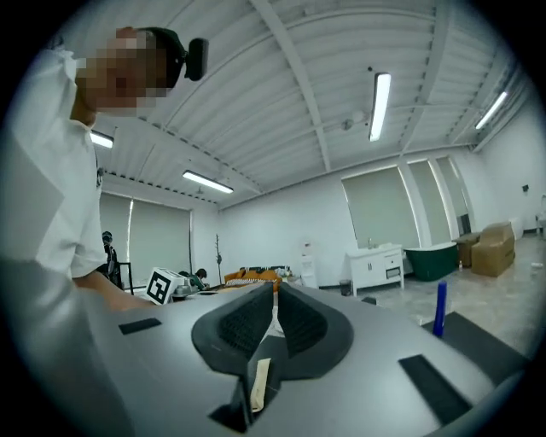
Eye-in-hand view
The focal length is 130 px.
The camera is separated from pixel (250,129) by 1.74 metres.
The camera is separated from pixel (310,126) by 1.76 metres.
The camera is separated from pixel (257,259) by 3.63 metres.
The camera is separated from pixel (204,193) by 3.62 metres.
The camera is separated from pixel (231,136) by 1.82 metres.
The camera is separated from pixel (324,178) by 3.09 metres.
